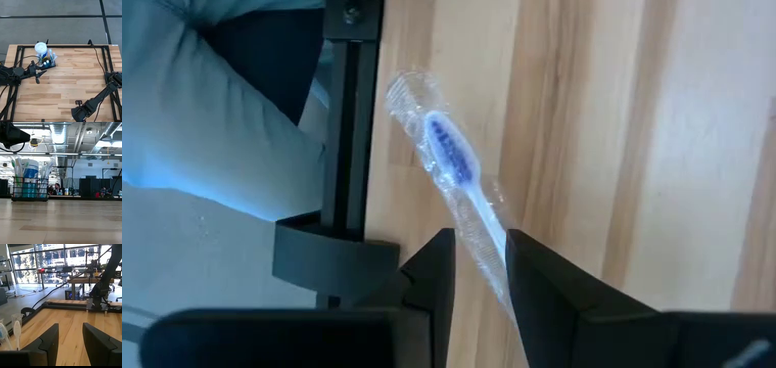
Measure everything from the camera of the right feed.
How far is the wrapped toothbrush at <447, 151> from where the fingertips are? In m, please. Approx. 0.04 m.
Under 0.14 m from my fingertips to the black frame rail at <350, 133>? Yes.
